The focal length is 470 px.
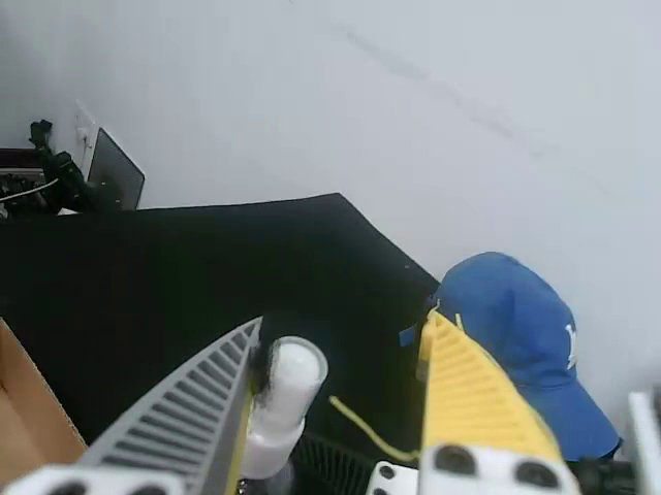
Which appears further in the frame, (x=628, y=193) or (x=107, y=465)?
(x=628, y=193)

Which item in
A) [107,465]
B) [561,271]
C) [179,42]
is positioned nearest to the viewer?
[107,465]

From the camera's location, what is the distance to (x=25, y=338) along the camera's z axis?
373 mm

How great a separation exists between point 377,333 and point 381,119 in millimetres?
347

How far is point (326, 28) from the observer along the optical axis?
755 mm

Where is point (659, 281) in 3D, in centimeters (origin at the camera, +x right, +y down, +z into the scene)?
(38.7, 4.4, 53.5)

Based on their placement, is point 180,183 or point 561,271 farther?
point 180,183

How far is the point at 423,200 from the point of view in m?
0.70

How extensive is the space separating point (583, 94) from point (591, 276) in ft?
0.72

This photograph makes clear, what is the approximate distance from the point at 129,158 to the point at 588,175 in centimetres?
103.5

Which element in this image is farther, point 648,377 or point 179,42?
point 179,42

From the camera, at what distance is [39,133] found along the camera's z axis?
146.4 centimetres

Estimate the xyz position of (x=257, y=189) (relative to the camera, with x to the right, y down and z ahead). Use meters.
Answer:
(-0.122, -0.105, 0.928)

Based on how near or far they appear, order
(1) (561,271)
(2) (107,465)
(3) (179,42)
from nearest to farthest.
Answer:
(2) (107,465) < (1) (561,271) < (3) (179,42)

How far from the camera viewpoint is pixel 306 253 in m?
0.64

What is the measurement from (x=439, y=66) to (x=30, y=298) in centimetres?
56.3

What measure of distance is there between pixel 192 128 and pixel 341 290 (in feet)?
1.99

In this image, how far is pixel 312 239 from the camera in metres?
0.67

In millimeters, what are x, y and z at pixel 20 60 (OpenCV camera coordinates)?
(-934, -569, 1466)

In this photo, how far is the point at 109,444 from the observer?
7.8 centimetres

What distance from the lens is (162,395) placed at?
92 millimetres

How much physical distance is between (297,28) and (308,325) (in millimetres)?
530

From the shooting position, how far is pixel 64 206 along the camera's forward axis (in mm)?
1391
